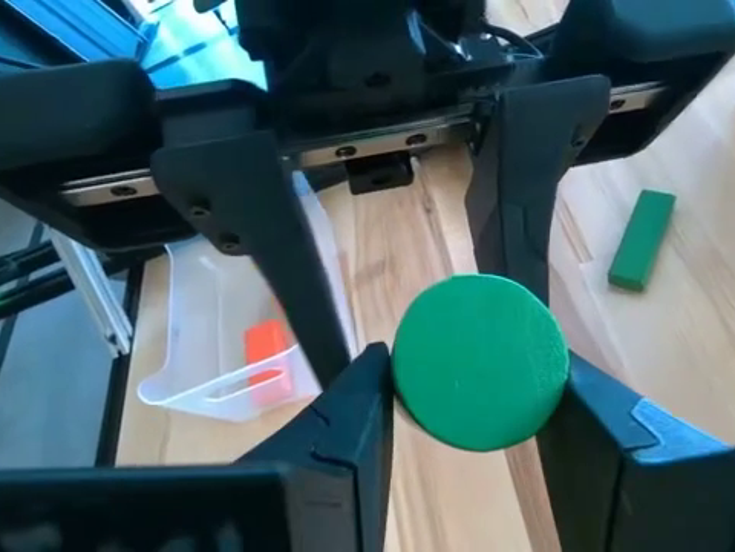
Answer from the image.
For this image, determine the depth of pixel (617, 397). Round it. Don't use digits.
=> seven centimetres
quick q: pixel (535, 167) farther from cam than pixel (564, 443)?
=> yep
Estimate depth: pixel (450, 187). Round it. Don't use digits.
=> forty-four centimetres
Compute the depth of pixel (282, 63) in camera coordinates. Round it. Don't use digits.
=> thirteen centimetres
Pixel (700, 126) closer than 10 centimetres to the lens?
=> nope
